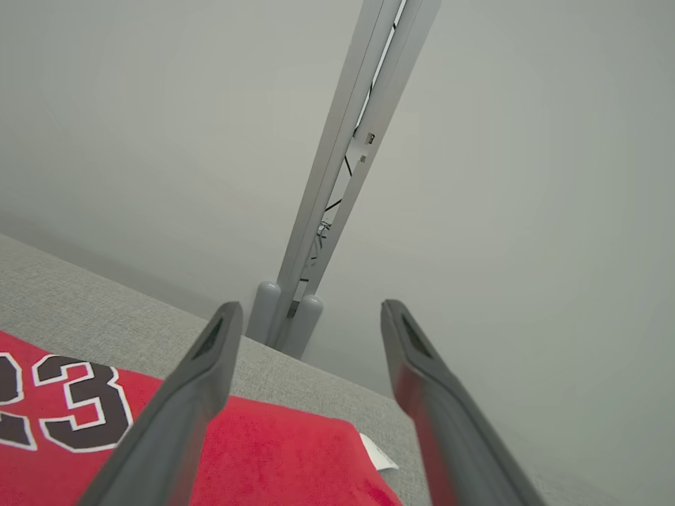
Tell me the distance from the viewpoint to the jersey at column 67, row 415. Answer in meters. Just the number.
0.189

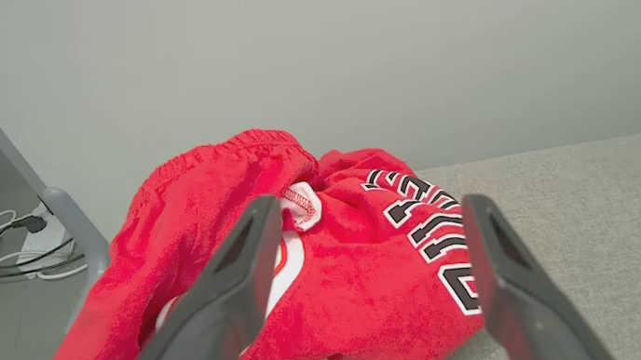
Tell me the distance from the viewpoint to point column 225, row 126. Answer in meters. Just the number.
0.653

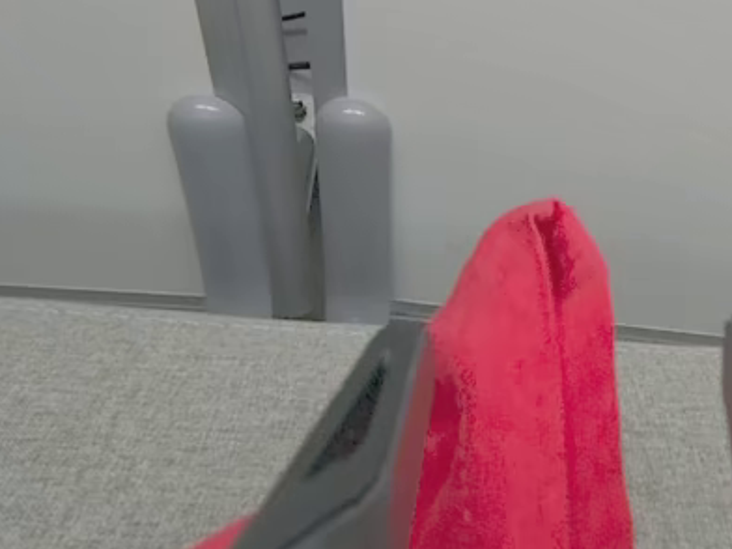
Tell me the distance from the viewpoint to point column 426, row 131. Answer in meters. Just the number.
0.492

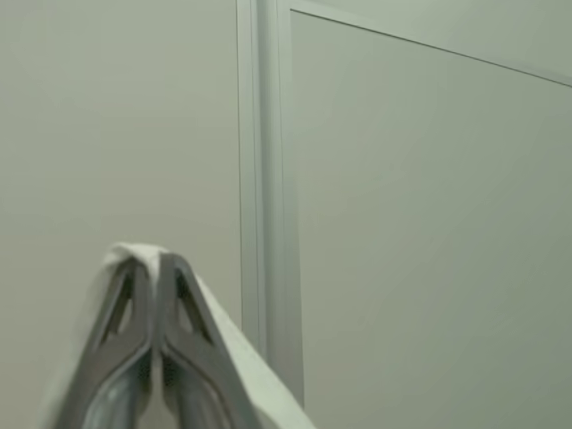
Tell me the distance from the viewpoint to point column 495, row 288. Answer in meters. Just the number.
0.638

